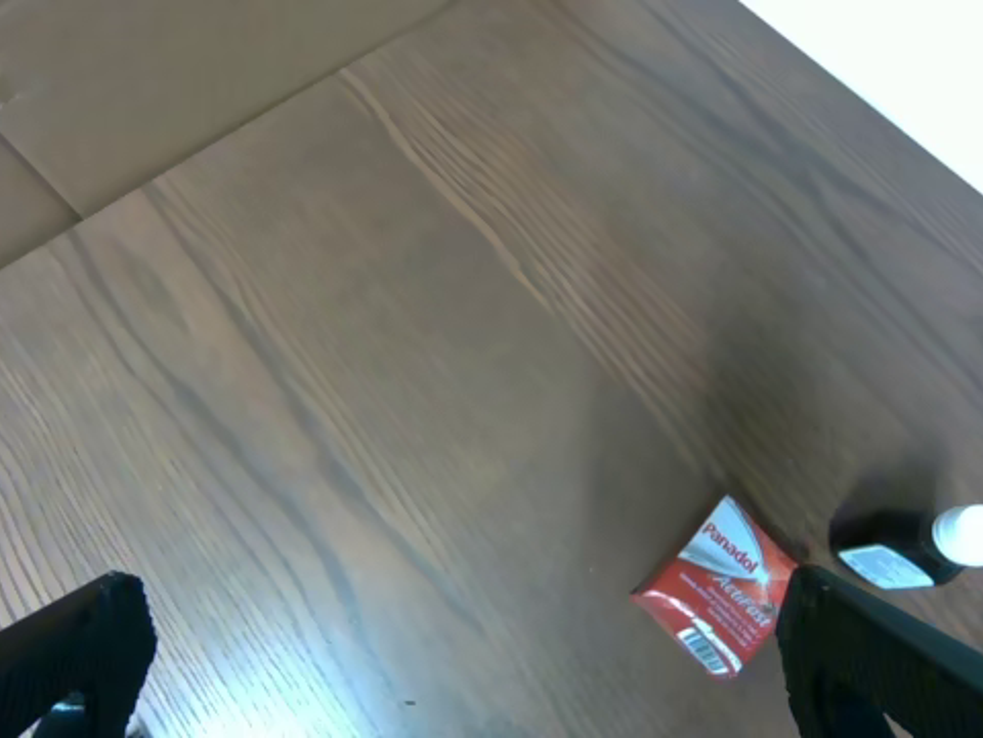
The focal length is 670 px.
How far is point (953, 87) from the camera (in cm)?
51.3
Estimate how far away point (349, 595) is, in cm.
43.2
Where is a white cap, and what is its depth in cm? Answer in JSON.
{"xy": [973, 534], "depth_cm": 33.8}
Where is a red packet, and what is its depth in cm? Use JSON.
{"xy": [715, 595], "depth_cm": 39.7}
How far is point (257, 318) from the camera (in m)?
0.502
